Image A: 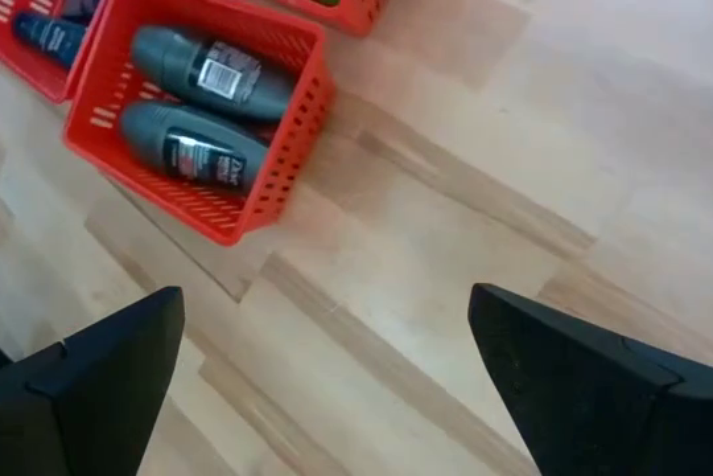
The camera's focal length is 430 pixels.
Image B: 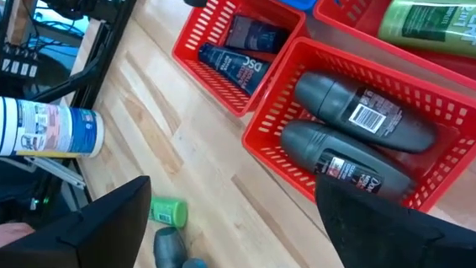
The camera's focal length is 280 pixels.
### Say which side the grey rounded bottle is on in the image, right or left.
right

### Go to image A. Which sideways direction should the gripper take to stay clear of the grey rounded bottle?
right

